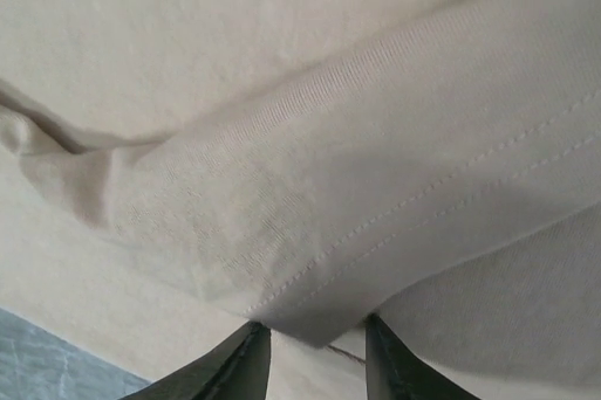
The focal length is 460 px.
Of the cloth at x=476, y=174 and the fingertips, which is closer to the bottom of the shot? the fingertips
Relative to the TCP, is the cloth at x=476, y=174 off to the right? yes
